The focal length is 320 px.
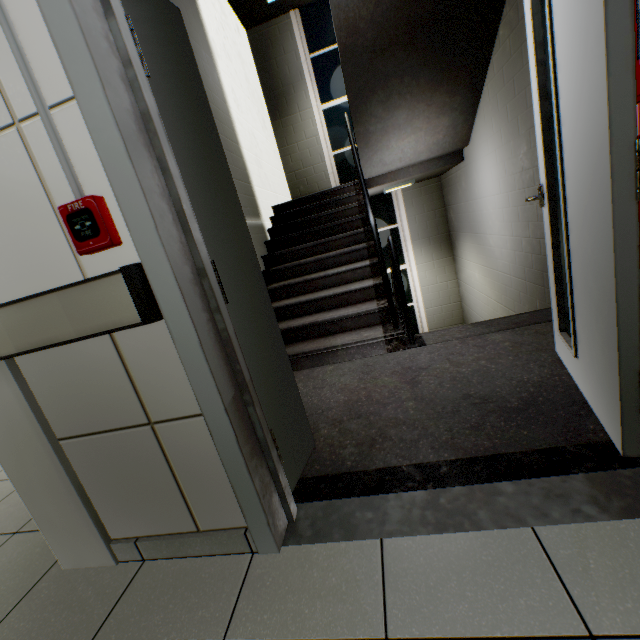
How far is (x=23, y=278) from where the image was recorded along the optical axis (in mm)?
1060

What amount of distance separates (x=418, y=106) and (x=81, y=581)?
15.8ft

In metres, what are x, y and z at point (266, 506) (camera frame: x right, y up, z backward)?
(-0.20, -0.69, -1.19)

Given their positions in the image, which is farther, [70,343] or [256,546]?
[256,546]

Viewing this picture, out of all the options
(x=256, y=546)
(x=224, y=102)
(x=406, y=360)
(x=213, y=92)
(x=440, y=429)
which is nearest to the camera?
(x=256, y=546)

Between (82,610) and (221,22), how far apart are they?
257 inches

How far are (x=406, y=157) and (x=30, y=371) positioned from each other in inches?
187

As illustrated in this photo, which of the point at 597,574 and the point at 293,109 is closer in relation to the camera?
the point at 597,574

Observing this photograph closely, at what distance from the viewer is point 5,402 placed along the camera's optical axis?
119 centimetres

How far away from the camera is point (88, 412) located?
118 cm

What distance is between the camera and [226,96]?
4219 millimetres

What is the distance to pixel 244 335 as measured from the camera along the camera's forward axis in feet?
4.37

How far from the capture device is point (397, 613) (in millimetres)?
929

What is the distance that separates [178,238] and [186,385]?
49 centimetres

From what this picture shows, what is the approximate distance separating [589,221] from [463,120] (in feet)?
12.1

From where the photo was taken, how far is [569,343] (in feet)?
5.52

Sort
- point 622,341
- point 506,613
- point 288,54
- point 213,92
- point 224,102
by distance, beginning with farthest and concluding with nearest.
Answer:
point 288,54
point 224,102
point 213,92
point 622,341
point 506,613

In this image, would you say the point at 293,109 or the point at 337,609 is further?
the point at 293,109

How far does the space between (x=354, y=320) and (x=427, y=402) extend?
1262mm

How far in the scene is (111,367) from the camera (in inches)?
43.8

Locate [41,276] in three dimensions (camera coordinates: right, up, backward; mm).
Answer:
(-912, 142, -1048)

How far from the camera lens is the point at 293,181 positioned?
6.71 m

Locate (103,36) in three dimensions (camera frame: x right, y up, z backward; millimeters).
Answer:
(-595, 779, -879)
